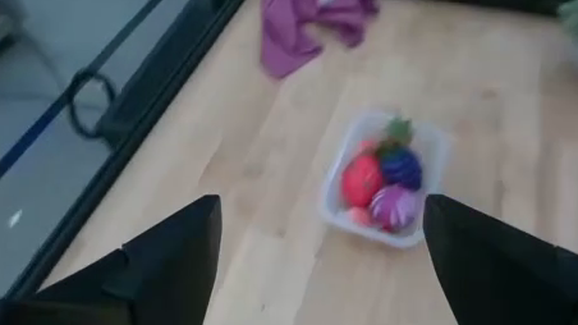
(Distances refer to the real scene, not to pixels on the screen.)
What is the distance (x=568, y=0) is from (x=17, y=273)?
1750mm

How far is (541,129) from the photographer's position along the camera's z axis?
0.572 m

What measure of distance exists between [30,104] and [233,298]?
73.65 inches

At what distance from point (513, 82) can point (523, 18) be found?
0.166m

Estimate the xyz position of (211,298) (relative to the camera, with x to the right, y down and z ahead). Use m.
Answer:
(-0.088, 0.153, 0.474)

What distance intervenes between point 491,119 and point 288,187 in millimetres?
308

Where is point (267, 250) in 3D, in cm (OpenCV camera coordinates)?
(-2.5, 10.4, 50.2)

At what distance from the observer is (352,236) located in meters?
0.505

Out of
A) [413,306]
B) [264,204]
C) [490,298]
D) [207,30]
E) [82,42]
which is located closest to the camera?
[490,298]

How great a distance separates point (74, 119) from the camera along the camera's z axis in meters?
1.568

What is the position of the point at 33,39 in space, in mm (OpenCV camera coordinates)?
(-1354, -655, 2148)

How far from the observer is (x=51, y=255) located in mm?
506

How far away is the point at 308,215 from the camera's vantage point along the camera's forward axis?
1.722 ft

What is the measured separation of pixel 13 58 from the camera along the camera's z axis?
6.818 feet

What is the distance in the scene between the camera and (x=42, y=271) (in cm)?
49.9

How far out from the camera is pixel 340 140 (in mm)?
587

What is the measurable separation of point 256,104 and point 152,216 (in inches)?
8.90

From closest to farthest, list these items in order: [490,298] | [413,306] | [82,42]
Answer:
1. [490,298]
2. [413,306]
3. [82,42]

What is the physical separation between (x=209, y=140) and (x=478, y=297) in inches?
21.48

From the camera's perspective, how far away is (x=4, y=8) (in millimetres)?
2027

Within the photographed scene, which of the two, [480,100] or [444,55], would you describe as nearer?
[480,100]

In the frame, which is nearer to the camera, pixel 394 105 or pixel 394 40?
pixel 394 105

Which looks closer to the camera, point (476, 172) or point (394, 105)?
point (476, 172)
